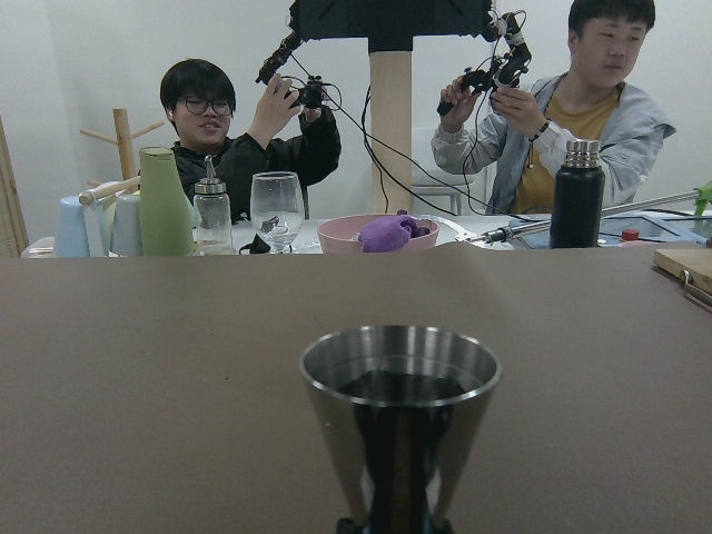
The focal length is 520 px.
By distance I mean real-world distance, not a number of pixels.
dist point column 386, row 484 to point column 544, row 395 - 0.198 meters
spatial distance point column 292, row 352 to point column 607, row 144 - 1.263 meters
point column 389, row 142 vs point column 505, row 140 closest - point column 389, row 142
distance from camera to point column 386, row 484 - 0.176 meters
